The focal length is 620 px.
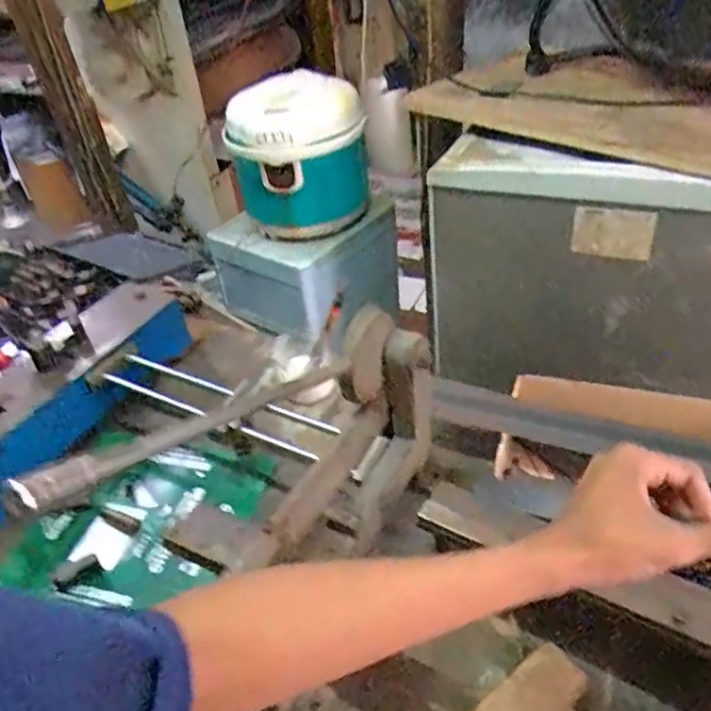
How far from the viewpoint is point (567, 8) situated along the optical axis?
102.9cm

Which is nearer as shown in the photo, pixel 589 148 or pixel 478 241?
pixel 589 148

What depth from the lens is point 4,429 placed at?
2.731 ft

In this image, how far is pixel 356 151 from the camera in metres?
1.253

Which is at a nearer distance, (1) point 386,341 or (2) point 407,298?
(1) point 386,341

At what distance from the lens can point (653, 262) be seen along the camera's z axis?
85.9 cm

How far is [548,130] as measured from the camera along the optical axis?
0.900m

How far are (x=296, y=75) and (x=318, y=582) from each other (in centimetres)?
97.0

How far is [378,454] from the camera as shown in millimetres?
769

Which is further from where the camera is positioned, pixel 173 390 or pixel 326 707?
pixel 173 390

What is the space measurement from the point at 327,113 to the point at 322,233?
0.246 metres

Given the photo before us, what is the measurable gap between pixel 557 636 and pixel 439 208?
2.016 ft

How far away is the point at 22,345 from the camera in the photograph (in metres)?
0.914

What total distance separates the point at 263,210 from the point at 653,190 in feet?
2.316

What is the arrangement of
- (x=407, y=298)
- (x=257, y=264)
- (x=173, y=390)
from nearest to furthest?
(x=173, y=390) < (x=257, y=264) < (x=407, y=298)

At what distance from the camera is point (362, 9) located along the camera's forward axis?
1.129m

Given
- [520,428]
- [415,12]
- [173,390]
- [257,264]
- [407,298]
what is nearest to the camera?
[520,428]

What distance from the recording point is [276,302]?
4.471 feet

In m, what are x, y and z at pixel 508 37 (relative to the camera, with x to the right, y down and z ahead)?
(0.269, -0.558, 1.081)

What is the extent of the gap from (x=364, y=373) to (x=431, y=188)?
366mm

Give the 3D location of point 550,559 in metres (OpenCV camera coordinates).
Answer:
(0.117, 0.123, 0.370)

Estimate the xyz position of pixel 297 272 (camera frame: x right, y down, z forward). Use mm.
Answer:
(-116, -167, 1237)

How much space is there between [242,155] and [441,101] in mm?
389
